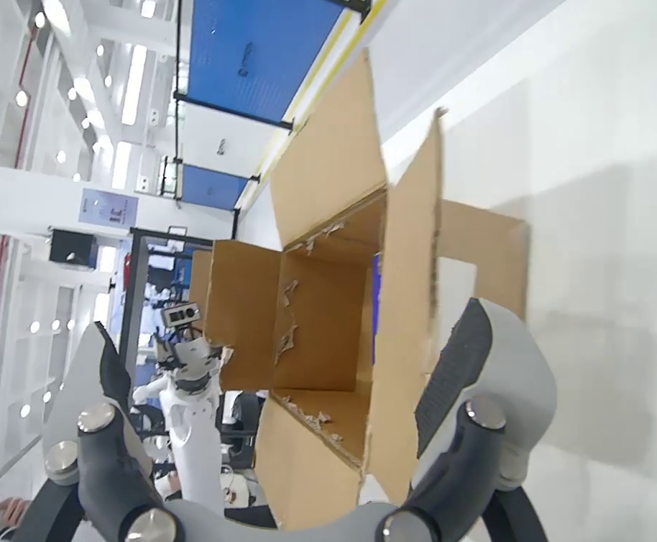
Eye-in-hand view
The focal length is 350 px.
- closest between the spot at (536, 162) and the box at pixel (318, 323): the spot at (536, 162)
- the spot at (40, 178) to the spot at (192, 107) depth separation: 0.5 meters
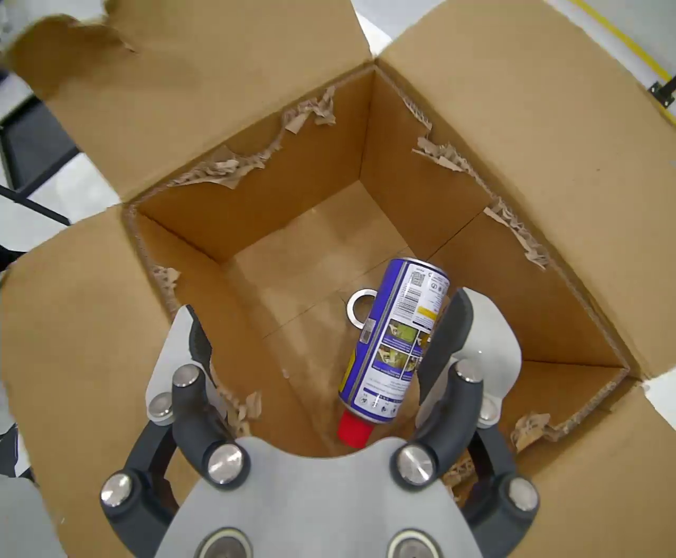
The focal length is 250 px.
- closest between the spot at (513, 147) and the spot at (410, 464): the spot at (410, 464)
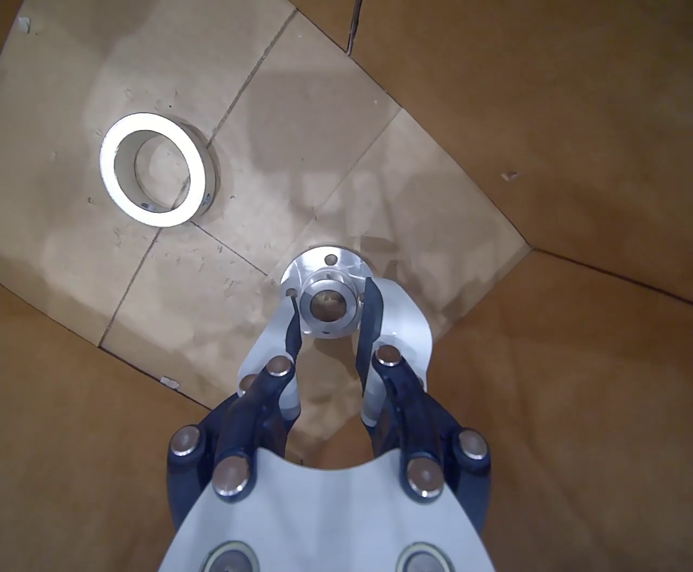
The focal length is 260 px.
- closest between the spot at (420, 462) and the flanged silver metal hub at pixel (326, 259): the spot at (420, 462)
